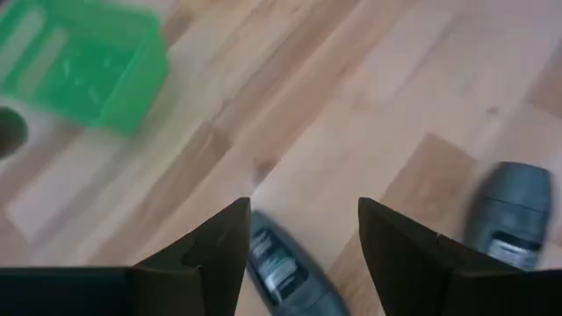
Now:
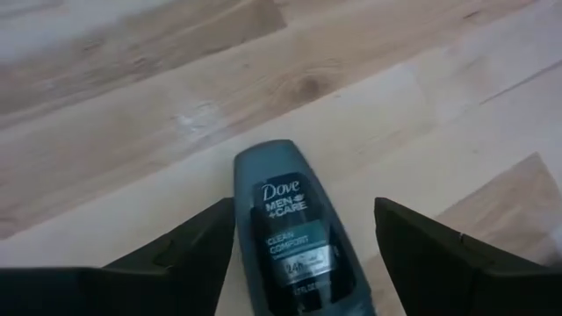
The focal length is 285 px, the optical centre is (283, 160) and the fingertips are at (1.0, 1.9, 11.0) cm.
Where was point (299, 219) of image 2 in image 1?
[270, 251]
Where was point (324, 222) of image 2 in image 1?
[283, 248]
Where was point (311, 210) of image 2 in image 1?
[275, 244]
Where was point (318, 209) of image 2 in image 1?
[279, 241]
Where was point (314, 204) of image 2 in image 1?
[276, 240]
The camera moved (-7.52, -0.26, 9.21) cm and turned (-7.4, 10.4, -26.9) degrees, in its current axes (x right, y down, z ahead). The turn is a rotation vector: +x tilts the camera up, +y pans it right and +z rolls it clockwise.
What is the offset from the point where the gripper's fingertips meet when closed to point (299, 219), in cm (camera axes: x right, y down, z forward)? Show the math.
Same point in image 1: (270, 251)
Lens distortion: small
Without the rotation = (270, 251) rotated by (7.4, -10.4, 26.9) degrees = (188, 188)
Shift in x = 188 − 299 = -111 px
Pixels from centre = 188 − 283 = -95 px
Depth = (focal length × move right − pixels from centre × move ahead) / shift = (285 × (-7.52) − (-95) × 9.21) / (-111) = (-2143.2 − (-874.95)) / (-111) = -1268.25 / (-111) = 11.4 cm
Right of the camera = (x − centre x) × depth / focal length = (299 − 283) × 11.4 / 285 = 0.6 cm
Down from the camera = (y − centre y) × depth / focal length = (219 − 160) × 11.4 / 285 = 2.4 cm
From the fingertips = (right, down, depth) − fingertips = (0.6, 2.4, 11.4) − (1.0, 1.9, 11.0) = (-0.4, 0.5, 0.4) cm
Is that point where the fingertips would close? yes
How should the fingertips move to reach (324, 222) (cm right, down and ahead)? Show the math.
Same point in image 1: (283, 248)
Lens distortion: small
Without the rotation = (283, 248) rotated by (7.4, -10.4, 26.9) degrees = (202, 191)
Shift in x = 202 − 324 = -122 px
Pixels from centre = 202 − 283 = -81 px
Depth = (focal length × move right − pixels from centre × move ahead) / shift = (285 × (-7.52) − (-81) × 9.21) / (-122) = (-2143.2 − (-746.01)) / (-122) = -1397.19 / (-122) = 11.5 cm
Right of the camera = (x − centre x) × depth / focal length = (324 − 283) × 11.5 / 285 = 1.7 cm
Down from the camera = (y − centre y) × depth / focal length = (222 − 160) × 11.5 / 285 = 2.5 cm
From the fingertips = (right, down, depth) − fingertips = (1.7, 2.5, 11.5) − (1.0, 1.9, 11.0) = (0.7, 0.6, 0.5) cm
Is that point where the fingertips would close? yes
